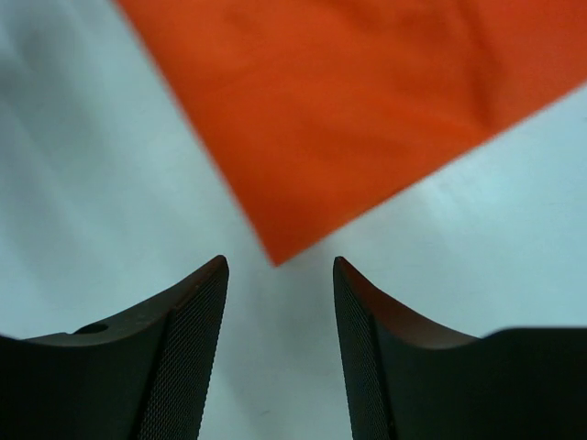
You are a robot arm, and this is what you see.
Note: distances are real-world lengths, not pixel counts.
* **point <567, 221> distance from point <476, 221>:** 4.9 centimetres.
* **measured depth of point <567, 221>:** 20.1 centimetres.
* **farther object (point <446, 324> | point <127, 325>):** Point <446, 324>.
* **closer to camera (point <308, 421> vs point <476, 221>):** Point <476, 221>.
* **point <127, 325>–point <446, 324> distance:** 19.5 centimetres.
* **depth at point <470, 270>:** 21.3 centimetres.
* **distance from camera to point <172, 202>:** 23.7 centimetres.
